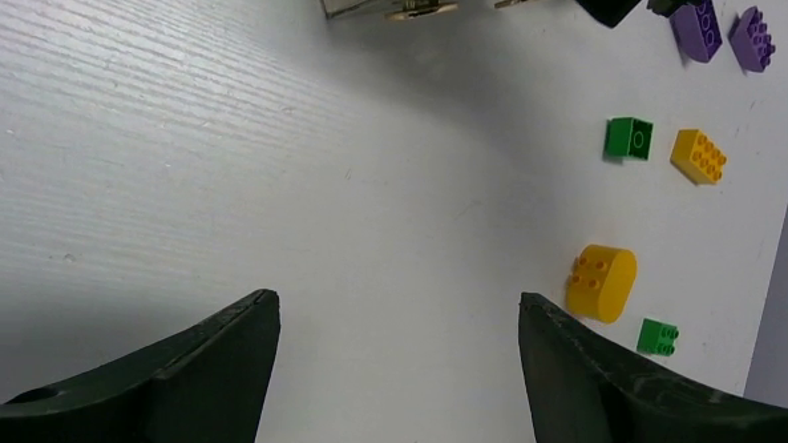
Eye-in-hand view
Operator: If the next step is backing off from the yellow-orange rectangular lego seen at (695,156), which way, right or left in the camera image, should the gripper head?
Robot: left
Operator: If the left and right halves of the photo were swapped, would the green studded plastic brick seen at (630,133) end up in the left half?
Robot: yes
